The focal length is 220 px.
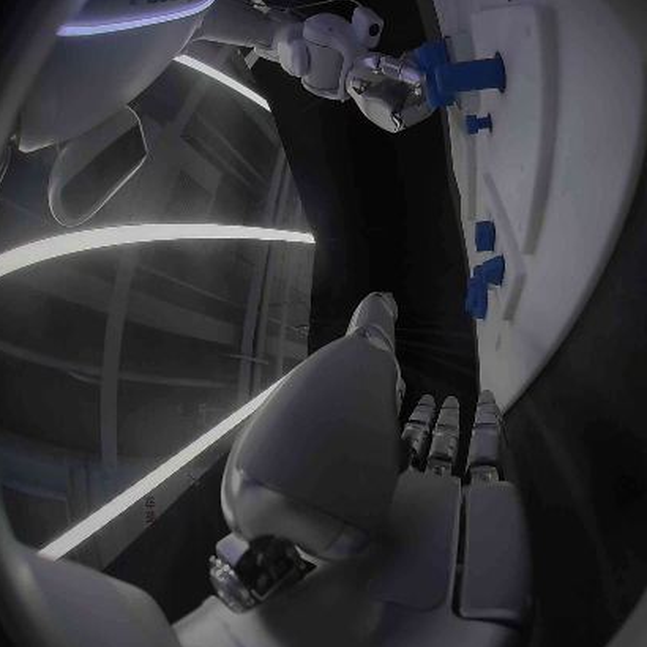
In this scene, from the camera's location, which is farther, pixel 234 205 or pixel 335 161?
pixel 234 205

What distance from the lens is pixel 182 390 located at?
2030 millimetres

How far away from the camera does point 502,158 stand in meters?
0.090

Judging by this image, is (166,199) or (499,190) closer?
(499,190)

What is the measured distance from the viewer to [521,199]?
0.074 metres

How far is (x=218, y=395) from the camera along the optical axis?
2.462 meters

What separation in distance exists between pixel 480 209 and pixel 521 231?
0.145 metres

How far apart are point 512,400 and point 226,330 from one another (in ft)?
9.021

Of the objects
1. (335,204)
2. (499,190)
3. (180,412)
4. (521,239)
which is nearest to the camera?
(521,239)

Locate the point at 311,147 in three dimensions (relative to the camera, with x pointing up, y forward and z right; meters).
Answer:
(0.921, 1.239, -0.098)

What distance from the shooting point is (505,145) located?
0.263 feet

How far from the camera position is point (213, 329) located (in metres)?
2.358

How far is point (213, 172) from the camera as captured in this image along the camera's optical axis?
7.037 feet

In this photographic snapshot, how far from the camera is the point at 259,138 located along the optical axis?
2615mm

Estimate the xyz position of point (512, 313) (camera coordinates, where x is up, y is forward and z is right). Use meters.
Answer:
(0.006, 0.115, 0.132)

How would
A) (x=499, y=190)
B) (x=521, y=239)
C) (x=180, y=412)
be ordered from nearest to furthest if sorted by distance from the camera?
(x=521, y=239) → (x=499, y=190) → (x=180, y=412)

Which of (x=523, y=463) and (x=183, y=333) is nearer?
(x=523, y=463)

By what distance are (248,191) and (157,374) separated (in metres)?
2.100

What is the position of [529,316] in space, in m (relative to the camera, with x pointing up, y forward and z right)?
(0.004, 0.089, 0.120)

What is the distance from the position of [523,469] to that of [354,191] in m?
1.483

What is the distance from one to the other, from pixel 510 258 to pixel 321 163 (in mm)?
1459

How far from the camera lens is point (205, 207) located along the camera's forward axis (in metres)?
2.141

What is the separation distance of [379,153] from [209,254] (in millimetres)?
1959
